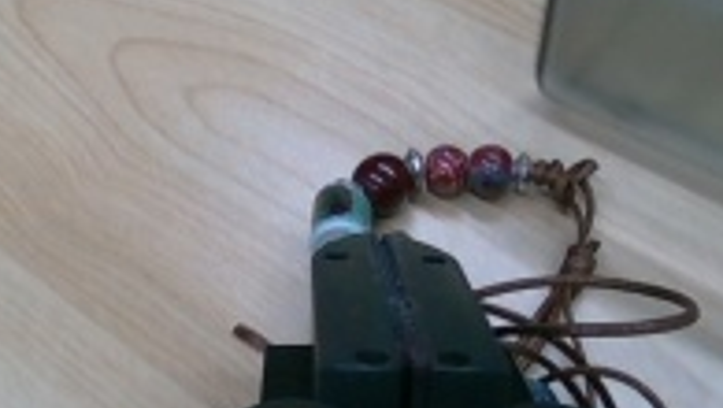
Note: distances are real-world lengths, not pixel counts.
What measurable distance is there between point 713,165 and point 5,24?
0.463ft

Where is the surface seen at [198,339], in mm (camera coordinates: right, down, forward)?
(-26, 21, 125)

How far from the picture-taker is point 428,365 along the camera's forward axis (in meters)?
0.077

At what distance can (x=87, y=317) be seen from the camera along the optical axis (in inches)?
5.04

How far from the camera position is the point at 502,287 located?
12.7 cm

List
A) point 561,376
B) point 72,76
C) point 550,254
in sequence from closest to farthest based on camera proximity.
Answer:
1. point 561,376
2. point 550,254
3. point 72,76

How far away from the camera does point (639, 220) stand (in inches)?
5.28

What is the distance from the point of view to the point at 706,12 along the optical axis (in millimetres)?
108

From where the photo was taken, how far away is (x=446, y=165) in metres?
0.138

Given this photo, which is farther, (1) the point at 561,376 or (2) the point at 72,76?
(2) the point at 72,76

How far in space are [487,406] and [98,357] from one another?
0.072m

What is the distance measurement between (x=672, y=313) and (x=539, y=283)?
0.020 meters

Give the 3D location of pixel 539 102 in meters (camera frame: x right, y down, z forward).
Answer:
(0.032, -0.018, 0.150)

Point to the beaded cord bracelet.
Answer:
[465,176]

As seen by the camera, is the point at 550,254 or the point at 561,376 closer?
the point at 561,376

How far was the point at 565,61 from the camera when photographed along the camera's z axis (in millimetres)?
132

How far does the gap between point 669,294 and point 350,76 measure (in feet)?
0.228

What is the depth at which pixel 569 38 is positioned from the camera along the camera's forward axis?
12.6 cm
